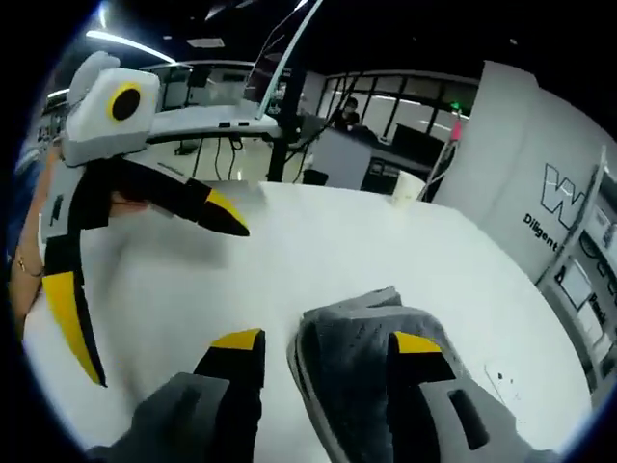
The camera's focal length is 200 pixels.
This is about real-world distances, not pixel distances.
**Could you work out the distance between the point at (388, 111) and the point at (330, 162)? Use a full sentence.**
As the crow flies, the point at (388, 111) to the point at (330, 162) is 2.41 m.

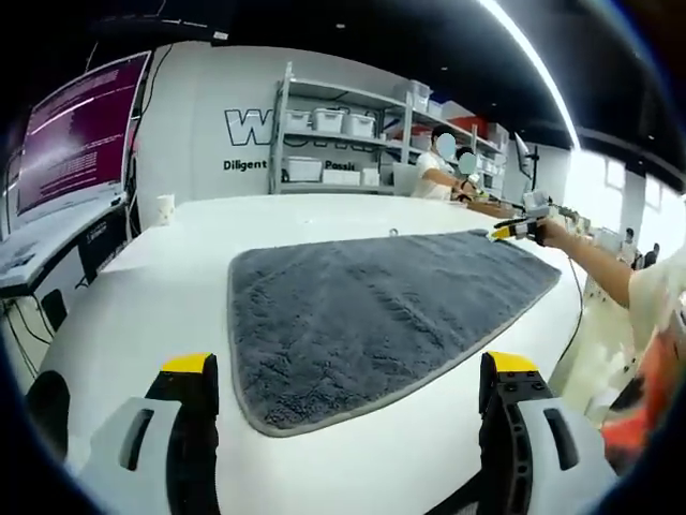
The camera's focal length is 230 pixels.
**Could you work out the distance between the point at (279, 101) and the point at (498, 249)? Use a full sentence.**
As the crow flies, the point at (279, 101) to the point at (498, 249) is 2.73 m.

